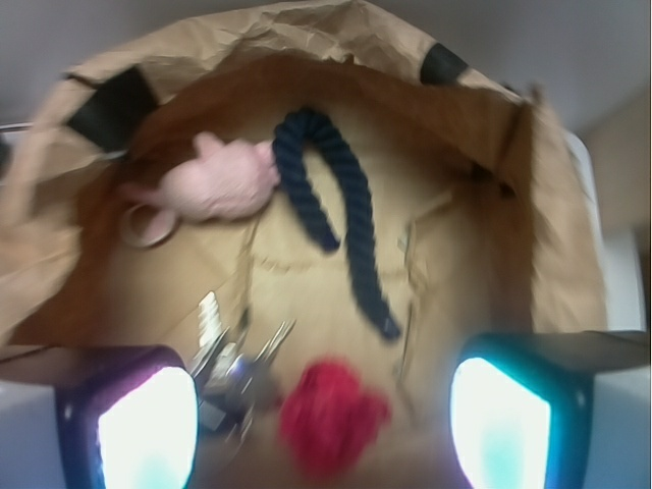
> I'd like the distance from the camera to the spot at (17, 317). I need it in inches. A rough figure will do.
4
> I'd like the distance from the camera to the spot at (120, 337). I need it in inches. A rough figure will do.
8
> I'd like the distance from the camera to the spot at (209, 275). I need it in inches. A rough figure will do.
9
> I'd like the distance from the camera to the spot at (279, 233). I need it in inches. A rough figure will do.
9
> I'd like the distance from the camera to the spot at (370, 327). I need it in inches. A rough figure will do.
8
